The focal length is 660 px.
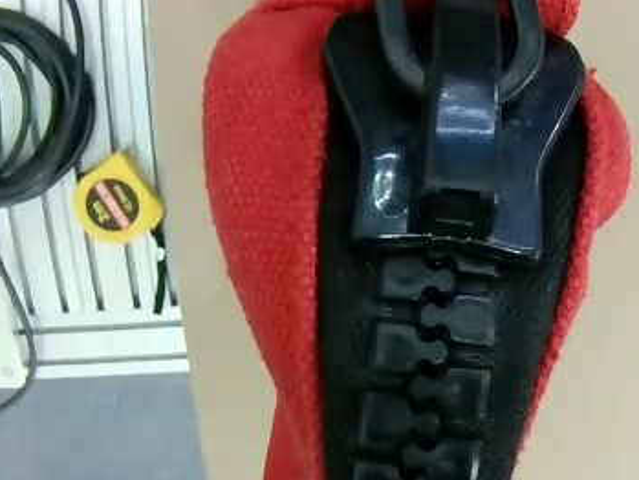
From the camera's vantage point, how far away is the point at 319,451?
3.00 inches

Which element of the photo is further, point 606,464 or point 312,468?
point 606,464

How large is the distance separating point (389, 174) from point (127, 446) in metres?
1.56

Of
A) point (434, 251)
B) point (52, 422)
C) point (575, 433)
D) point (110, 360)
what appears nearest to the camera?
point (434, 251)

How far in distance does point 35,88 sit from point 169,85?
0.17m

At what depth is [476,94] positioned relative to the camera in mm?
69

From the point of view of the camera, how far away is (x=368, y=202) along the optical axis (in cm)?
6.9

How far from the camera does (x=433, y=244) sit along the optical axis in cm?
6.7

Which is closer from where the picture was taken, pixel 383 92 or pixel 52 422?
pixel 383 92

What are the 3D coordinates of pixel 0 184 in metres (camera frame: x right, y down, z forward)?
(-0.225, -0.040, 0.433)

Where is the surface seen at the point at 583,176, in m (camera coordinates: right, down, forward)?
(0.032, -0.008, 0.076)

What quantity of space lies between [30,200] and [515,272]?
18.88 inches

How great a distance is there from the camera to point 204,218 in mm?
354

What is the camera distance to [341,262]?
7.2 centimetres

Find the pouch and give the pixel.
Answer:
(400, 339)

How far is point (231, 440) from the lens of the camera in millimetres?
407

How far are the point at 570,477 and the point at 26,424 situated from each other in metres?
1.36

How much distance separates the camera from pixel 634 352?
40.5cm
